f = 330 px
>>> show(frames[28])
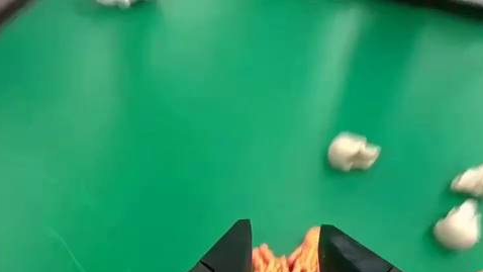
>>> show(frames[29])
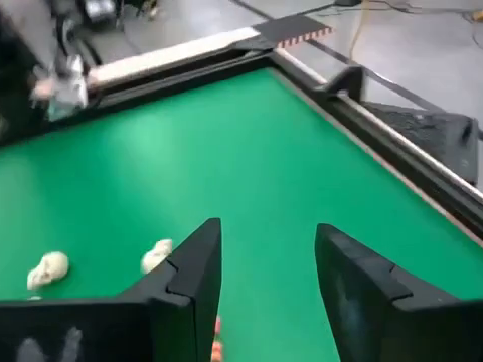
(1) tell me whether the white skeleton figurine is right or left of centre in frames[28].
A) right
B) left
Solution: A
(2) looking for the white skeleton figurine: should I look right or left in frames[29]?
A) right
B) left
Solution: B
